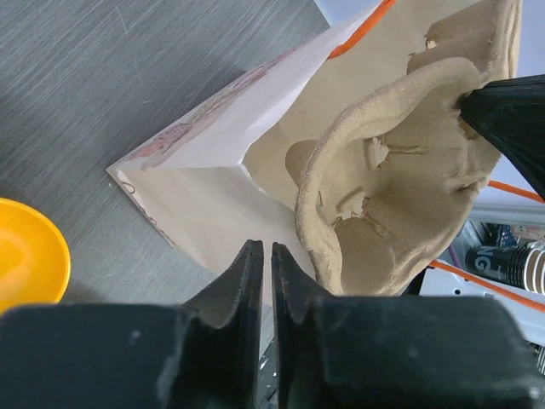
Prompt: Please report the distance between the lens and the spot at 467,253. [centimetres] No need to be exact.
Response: 75cm

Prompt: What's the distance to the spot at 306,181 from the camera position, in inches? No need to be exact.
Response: 4in

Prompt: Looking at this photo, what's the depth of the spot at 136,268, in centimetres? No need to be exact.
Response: 36cm

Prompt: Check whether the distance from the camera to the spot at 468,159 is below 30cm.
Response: yes

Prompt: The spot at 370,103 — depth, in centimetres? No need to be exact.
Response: 11cm

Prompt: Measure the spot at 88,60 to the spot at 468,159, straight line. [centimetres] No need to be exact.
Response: 34cm

